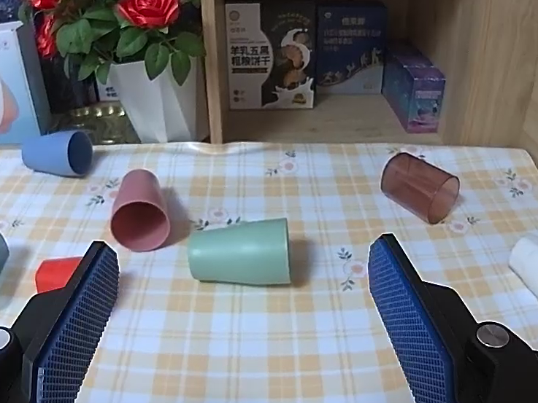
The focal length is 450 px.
Q1. Suppose the green cup located at column 248, row 254 gets carried past the translucent maroon tumbler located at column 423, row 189 to its far side. Would it go left or right across the image?
A1. Right.

Q2. If the frame were rotated by two half-turns, where would the green cup located at column 248, row 254 sit relative to the translucent maroon tumbler, left or right?
A2. Left.

